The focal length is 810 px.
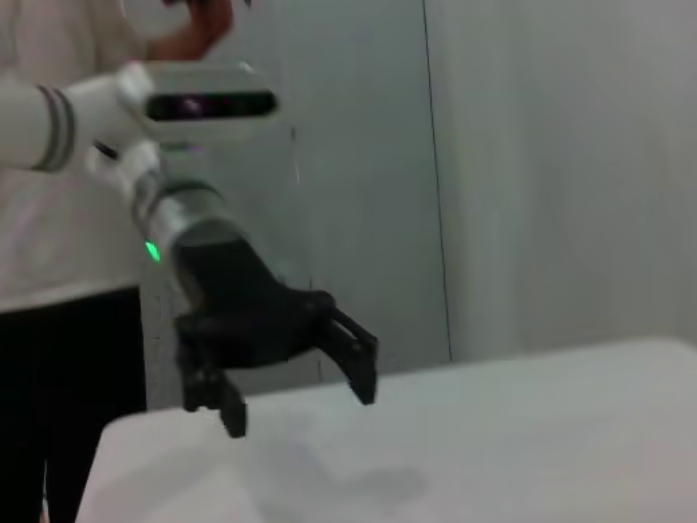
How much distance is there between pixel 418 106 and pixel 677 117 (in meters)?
1.196

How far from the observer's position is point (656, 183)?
1.095 metres

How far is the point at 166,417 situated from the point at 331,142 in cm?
149.0

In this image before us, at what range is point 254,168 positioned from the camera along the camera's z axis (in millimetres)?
2139

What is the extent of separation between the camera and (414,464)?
646 millimetres

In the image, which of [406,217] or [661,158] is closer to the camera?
[661,158]

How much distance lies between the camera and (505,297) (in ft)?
5.753

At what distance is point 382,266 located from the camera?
7.439 ft

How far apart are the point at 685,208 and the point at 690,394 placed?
0.374m

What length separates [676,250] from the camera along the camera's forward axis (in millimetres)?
1061

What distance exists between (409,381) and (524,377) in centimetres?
11.5

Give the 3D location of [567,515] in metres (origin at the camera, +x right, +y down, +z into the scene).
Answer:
(0.151, 0.175, 0.560)

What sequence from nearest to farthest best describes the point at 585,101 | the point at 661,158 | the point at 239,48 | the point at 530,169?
the point at 661,158
the point at 585,101
the point at 530,169
the point at 239,48

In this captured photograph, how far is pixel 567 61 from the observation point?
133.7cm

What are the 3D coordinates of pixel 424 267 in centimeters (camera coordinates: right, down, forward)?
(21.4, 1.7, 228.6)

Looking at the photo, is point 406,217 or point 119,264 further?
point 406,217

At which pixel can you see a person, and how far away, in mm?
(27,334), 1153 mm

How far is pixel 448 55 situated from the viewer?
195.8 centimetres
